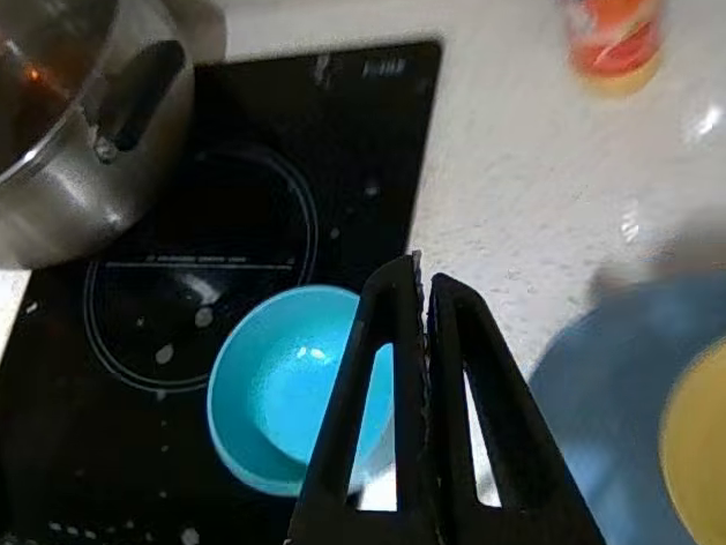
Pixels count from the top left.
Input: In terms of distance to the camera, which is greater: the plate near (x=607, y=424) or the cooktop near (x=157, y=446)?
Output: the cooktop
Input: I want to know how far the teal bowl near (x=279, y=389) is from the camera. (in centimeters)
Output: around 44.2 centimeters
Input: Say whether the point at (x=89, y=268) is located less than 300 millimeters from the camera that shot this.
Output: no
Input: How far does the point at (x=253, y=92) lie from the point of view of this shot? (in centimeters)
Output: around 57.2 centimeters
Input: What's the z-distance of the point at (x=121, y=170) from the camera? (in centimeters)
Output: around 47.3 centimeters
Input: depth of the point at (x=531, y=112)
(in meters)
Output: around 0.486 meters
